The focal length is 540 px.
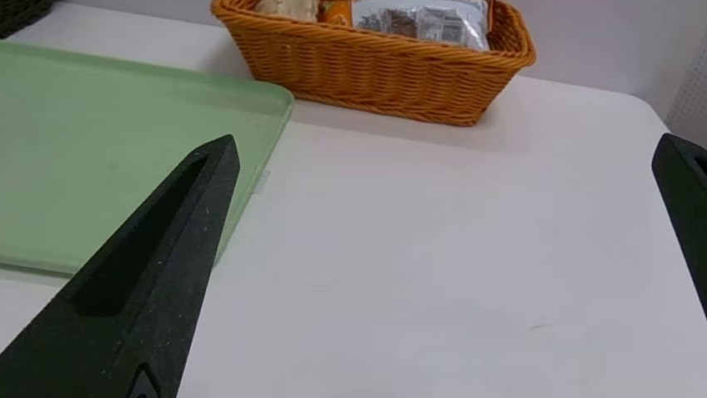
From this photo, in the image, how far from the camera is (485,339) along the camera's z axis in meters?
0.308

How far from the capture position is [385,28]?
554mm

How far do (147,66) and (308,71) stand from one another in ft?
0.507

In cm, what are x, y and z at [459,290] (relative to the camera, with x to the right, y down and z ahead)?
(6.7, 5.7, 33.9)

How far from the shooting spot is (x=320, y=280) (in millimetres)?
333

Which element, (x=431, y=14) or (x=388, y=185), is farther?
(x=431, y=14)

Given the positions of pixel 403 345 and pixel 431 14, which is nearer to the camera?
pixel 403 345

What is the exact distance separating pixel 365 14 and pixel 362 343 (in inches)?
14.42

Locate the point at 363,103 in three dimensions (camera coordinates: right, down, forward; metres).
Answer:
(0.011, -0.093, 0.527)

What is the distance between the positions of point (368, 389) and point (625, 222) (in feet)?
0.898

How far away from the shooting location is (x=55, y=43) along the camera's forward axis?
1.875ft

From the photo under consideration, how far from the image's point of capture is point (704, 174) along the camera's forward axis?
3.98 inches

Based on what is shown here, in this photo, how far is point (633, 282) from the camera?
364 mm

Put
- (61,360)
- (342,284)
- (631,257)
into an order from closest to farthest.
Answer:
(61,360) → (342,284) → (631,257)

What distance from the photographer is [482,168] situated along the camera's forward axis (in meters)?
0.471

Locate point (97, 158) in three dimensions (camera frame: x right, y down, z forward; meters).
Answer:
(-0.184, -0.029, 0.408)

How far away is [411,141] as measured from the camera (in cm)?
49.7

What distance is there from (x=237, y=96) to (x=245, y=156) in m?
0.109

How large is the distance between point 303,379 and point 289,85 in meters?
0.323

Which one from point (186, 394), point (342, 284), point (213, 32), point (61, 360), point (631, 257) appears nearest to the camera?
point (61, 360)

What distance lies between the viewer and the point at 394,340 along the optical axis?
0.301m

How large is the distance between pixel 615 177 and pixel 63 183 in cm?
45.1
